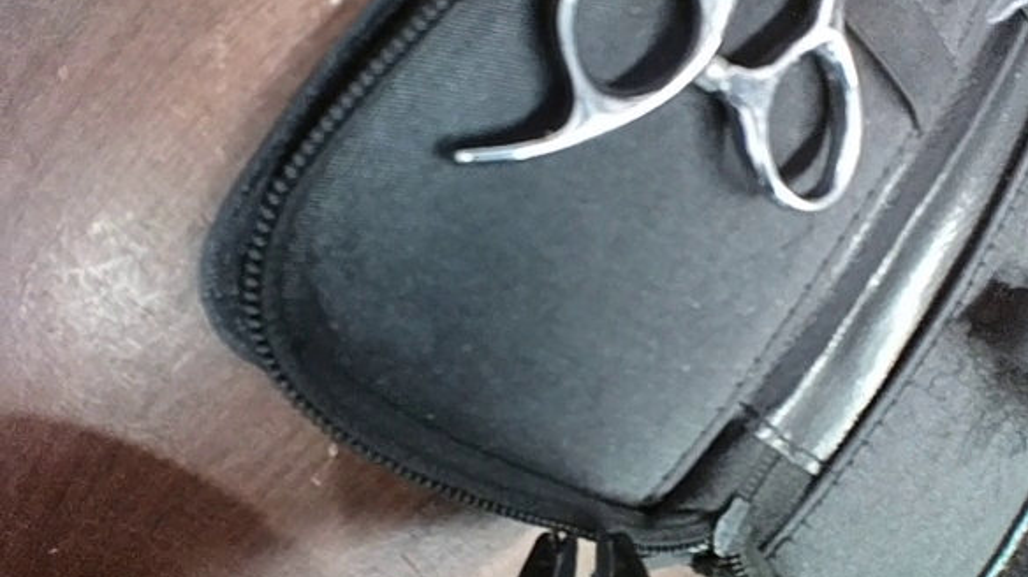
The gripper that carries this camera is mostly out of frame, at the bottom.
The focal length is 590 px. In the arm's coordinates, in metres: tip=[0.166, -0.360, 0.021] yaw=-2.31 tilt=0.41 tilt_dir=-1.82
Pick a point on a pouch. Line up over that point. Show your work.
Pouch: at (528, 287)
Spot straight below the gripper: (575, 543)
Offset right in the picture ≈ -0.006 m
Offset up in the picture ≈ 0.048 m
Picture right, in the arm's axes = (cos(yaw), sin(yaw)) = (cos(-2.31), sin(-2.31)) = (-0.674, -0.739)
Picture up, in the arm's axes = (-sin(yaw), cos(yaw)) = (0.739, -0.674)
Move = offset right * picture right + offset up * picture up = -0.006 * (-0.674, -0.739) + 0.048 * (0.739, -0.674) = (0.040, -0.028) m
Target = tip + move = (0.166, -0.360) + (0.040, -0.028) = (0.206, -0.388) m
Length of the move = sqrt(0.040^2 + (-0.028)^2) = 0.049 m
Lined up before the move (within 0.02 m)? 0.049 >= 0.02, so no
